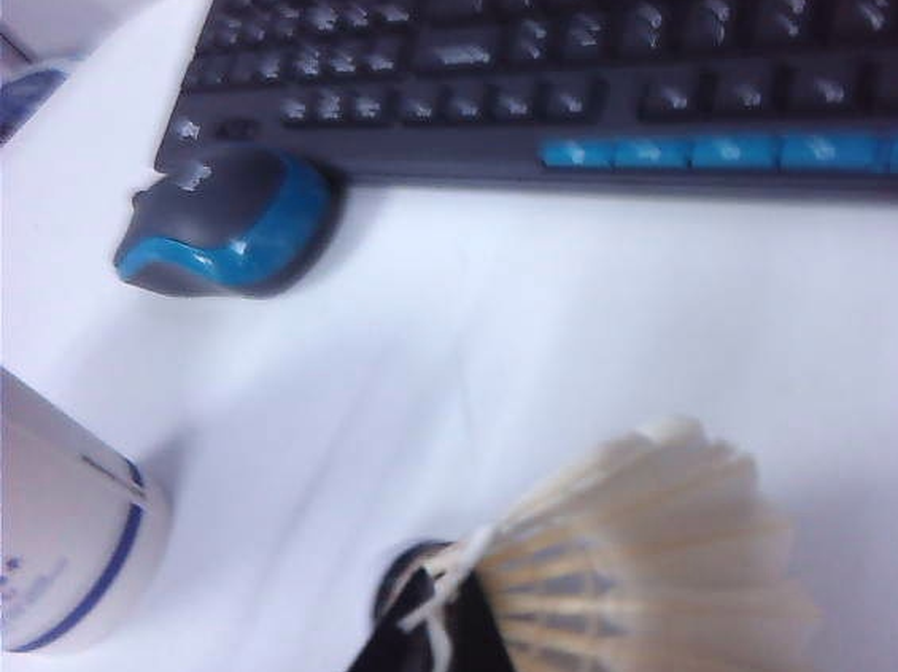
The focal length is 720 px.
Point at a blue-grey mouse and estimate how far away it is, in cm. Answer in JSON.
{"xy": [231, 224], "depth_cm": 23.9}
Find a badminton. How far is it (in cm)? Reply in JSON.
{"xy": [652, 563], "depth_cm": 12.9}
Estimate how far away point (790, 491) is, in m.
0.15
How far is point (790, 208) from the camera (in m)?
0.19
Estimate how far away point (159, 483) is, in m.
0.22
